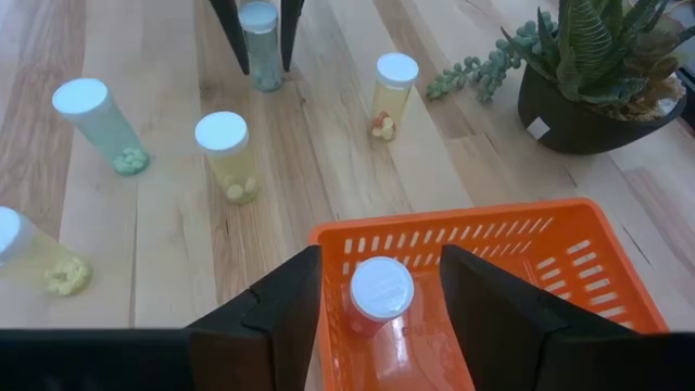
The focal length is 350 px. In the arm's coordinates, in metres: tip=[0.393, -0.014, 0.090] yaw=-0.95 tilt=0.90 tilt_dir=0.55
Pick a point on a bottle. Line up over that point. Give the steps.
Bottle: at (83, 99)
Spot straight below the gripper: (365, 293)
Offset right in the image: about -0.149 m
Offset up in the image: about 0.099 m
Image right, in the arm's axes = (cos(yaw), sin(yaw)) = (cos(-0.95), sin(-0.95)) = (0.582, -0.813)
Image up, in the arm's axes = (-sin(yaw), cos(yaw)) = (0.813, 0.582)
Move = offset right * image right + offset up * image up = -0.149 * (0.582, -0.813) + 0.099 * (0.813, 0.582) = (-0.006, 0.179) m
Target = tip + move = (0.393, -0.014) + (-0.006, 0.179) = (0.387, 0.165) m
Length of the move = sqrt((-0.006)^2 + 0.179^2) = 0.179 m
Lined up already (within 0.02 m)? 0.179 >= 0.02, so no
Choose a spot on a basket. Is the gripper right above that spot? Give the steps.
Basket: at (546, 239)
Spot straight below the gripper: (365, 293)
Offset right in the image: about 0.113 m
Offset up in the image: about 0.045 m
Image right, in the arm's axes = (cos(yaw), sin(yaw)) = (cos(-0.95), sin(-0.95)) = (0.582, -0.813)
Image up, in the arm's axes = (-sin(yaw), cos(yaw)) = (0.813, 0.582)
Move = offset right * image right + offset up * image up = 0.113 * (0.582, -0.813) + 0.045 * (0.813, 0.582) = (0.102, -0.066) m
Target = tip + move = (0.393, -0.014) + (0.102, -0.066) = (0.495, -0.080) m
Length of the move = sqrt(0.102^2 + (-0.066)^2) = 0.121 m
Lined up (within 0.02 m)? 0.121 >= 0.02, so no
